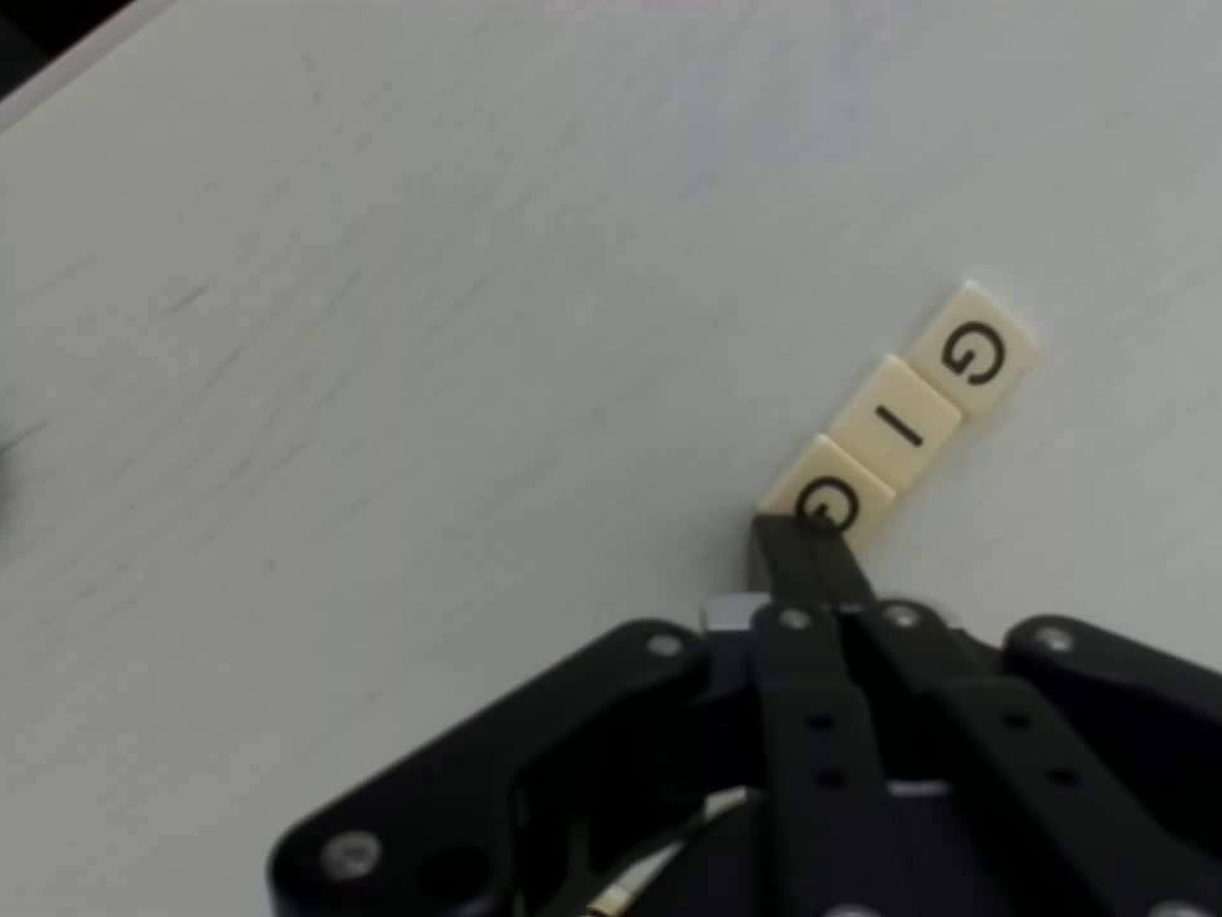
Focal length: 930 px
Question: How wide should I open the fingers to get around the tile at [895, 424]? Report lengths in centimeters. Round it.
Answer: My estimate is 2cm.

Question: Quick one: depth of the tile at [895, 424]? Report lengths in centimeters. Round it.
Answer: Roughly 17cm.

